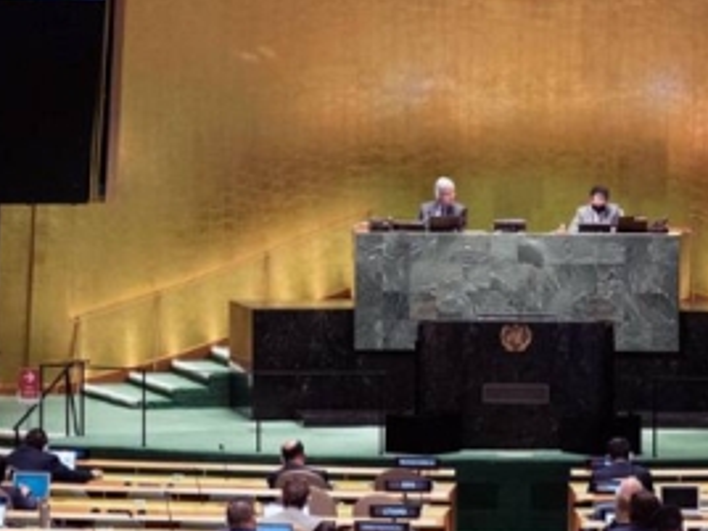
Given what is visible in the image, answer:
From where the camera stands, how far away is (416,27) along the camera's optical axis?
22.5 metres

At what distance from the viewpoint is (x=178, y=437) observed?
1847cm

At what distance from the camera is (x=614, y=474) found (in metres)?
14.4

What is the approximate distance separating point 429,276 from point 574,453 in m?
2.70

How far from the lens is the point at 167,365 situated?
21937 mm

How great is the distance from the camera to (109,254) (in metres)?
22.0

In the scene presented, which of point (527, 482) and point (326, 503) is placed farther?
point (527, 482)

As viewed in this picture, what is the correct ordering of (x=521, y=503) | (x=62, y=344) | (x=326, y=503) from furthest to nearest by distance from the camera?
(x=62, y=344), (x=521, y=503), (x=326, y=503)

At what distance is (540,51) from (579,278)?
402 cm

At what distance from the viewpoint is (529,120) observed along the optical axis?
74.1 ft

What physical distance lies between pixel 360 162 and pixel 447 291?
358cm

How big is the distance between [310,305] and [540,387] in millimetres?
3289

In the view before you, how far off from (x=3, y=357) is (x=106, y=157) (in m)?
3.47

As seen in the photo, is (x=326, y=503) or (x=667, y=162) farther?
(x=667, y=162)

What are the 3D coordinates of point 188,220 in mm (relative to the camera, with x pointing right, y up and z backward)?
(-1683, 462, -22282)

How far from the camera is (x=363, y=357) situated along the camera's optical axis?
19542mm

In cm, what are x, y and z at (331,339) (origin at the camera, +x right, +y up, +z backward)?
(-20, -67, -1971)

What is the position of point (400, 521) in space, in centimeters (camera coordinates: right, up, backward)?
(27, -147, -1247)

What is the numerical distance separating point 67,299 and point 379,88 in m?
3.88

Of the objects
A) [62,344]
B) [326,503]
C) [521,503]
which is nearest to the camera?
[326,503]

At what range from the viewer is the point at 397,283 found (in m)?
19.4

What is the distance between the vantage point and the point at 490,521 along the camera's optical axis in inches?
665

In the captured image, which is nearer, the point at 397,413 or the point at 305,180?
the point at 397,413
